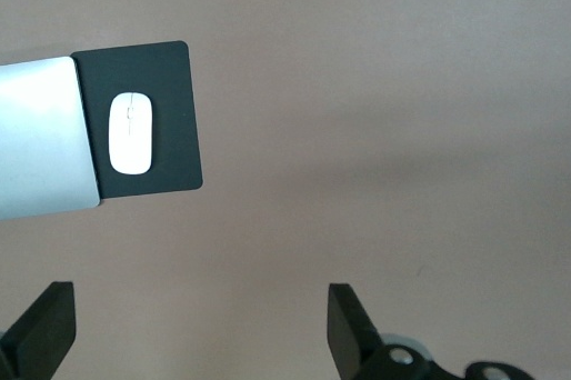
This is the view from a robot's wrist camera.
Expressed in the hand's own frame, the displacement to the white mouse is 12 centimetres left, 7 centimetres up and 42 centimetres forward.
